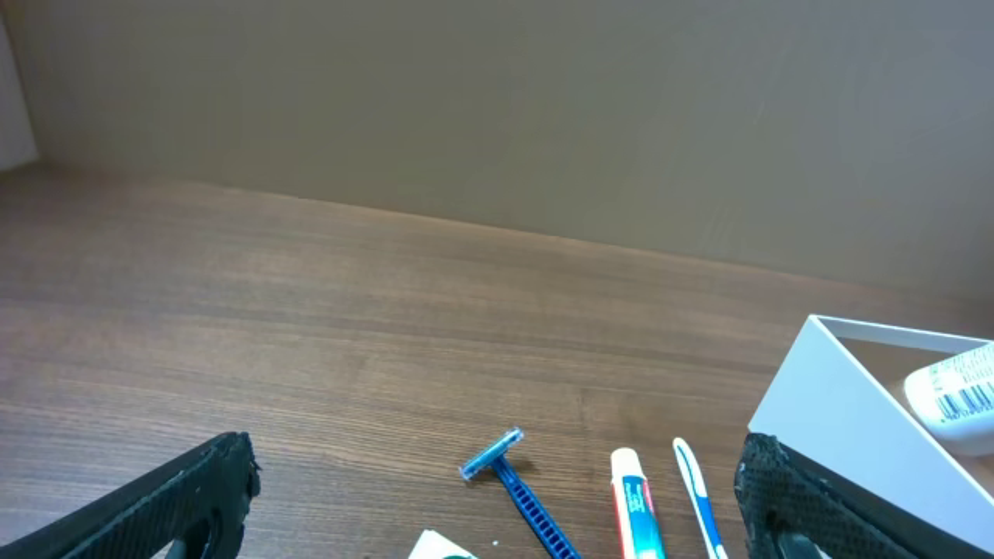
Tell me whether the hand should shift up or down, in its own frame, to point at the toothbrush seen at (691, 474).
down
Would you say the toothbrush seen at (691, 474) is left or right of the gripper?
right
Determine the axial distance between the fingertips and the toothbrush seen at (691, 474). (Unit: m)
0.156 metres
